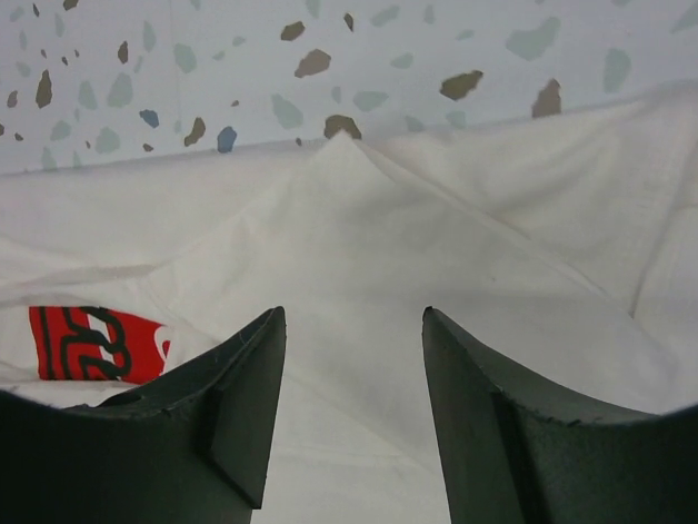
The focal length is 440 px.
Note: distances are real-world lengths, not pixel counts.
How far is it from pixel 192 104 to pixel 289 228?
9.7 cm

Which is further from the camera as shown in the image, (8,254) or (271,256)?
(8,254)

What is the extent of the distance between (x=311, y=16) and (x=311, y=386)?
200 mm

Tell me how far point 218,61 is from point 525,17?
160mm

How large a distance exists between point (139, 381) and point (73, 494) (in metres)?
0.285

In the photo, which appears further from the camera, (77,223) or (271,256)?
(77,223)

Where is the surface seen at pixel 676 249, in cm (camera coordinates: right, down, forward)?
(13.9, -0.5, 18.1)

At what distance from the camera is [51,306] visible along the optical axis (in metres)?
0.322

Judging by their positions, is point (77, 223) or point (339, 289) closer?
point (339, 289)

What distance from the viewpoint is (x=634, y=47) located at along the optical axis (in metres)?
0.176

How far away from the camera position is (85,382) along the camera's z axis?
0.307m

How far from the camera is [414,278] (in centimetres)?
22.3

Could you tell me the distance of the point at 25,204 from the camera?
31.2 centimetres

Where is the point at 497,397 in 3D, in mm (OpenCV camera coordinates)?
(25, 23, 74)

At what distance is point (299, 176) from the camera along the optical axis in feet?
0.721

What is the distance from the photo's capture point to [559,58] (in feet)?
0.612

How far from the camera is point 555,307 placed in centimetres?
20.1

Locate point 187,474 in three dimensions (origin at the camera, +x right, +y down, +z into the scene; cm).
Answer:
(-2.4, 3.2, 6.5)

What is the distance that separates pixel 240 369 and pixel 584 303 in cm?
16.7

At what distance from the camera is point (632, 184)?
18.3 cm

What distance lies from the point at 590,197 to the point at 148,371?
0.930 ft

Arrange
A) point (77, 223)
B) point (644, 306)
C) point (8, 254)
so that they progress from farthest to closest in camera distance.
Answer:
point (8, 254) → point (77, 223) → point (644, 306)

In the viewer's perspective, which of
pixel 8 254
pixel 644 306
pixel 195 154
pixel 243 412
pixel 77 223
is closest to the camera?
pixel 243 412
